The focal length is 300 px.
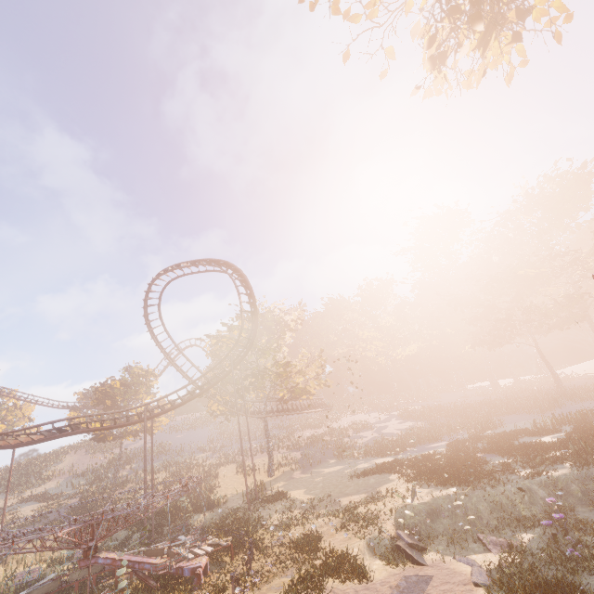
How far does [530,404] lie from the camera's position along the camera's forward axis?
4019 centimetres

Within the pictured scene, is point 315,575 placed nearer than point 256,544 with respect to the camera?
Yes

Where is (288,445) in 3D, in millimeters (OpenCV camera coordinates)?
(-1266, 21395, 42656)

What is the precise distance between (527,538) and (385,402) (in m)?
54.4

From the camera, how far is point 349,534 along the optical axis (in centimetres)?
1465

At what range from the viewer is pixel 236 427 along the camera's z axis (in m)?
61.1

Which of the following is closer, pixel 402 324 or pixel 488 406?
pixel 488 406

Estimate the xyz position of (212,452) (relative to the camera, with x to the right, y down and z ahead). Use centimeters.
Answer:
(-1391, 2547, 4866)

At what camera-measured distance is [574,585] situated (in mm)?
7926

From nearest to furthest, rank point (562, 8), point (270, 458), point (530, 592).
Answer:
point (530, 592)
point (562, 8)
point (270, 458)

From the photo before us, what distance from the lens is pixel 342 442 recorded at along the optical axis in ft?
129

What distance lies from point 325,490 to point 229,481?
16417mm

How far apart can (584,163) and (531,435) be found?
158 ft

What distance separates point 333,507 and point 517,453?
41.2ft

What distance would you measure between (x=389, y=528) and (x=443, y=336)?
59.4 meters

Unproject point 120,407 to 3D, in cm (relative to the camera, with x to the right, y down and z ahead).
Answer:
(-2673, 1677, 4491)

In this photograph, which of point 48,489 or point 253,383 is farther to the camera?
point 48,489

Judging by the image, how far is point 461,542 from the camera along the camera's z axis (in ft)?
39.9

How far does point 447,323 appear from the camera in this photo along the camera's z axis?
62.9 meters

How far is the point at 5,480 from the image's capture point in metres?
49.1

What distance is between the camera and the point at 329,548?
1309 cm

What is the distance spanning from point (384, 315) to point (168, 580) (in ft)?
215

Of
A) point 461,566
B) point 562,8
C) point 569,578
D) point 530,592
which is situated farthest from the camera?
point 562,8
